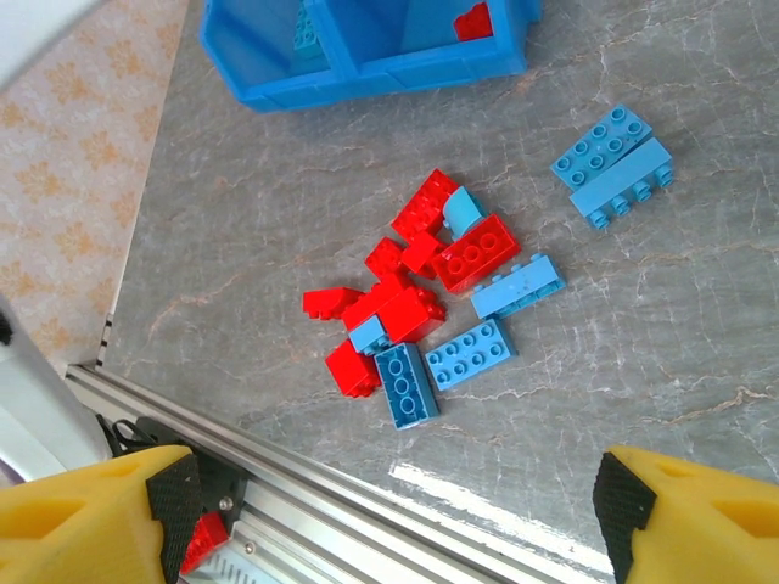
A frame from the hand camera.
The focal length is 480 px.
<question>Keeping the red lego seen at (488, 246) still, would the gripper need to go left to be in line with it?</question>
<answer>No.</answer>
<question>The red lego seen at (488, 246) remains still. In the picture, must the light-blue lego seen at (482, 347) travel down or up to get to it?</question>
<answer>Up.</answer>
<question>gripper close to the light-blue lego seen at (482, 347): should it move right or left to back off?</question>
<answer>Left.</answer>
